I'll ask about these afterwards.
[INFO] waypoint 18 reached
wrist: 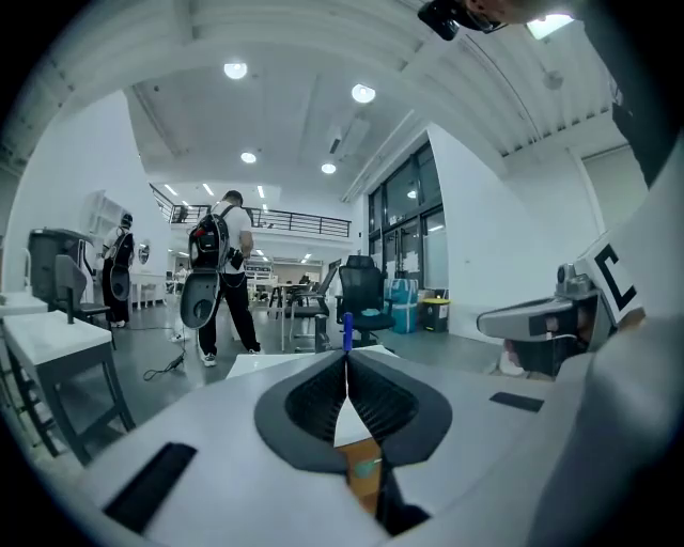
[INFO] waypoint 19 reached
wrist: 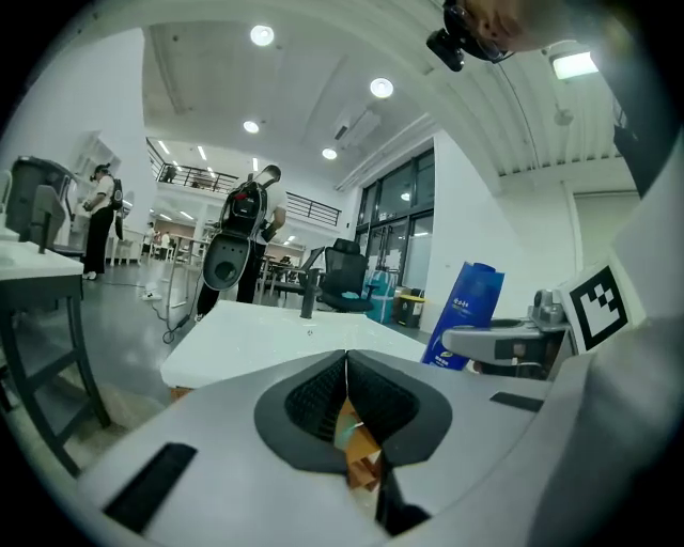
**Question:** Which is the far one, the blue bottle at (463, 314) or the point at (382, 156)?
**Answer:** point at (382, 156)

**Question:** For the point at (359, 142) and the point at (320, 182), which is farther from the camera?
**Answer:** point at (320, 182)

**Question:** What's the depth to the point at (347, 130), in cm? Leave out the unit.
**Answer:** 388

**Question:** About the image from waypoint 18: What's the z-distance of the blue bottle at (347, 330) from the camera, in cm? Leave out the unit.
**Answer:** 58

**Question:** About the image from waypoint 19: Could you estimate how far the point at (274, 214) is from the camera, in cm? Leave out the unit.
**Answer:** 128

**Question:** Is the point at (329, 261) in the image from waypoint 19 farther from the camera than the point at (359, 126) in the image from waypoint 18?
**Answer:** No.

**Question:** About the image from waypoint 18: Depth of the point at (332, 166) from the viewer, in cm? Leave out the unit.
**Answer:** 489

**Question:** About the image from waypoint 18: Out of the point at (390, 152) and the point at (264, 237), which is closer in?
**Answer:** point at (390, 152)

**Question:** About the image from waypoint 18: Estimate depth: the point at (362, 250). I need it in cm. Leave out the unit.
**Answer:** 578

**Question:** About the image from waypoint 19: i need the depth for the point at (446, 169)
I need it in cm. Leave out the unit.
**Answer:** 262

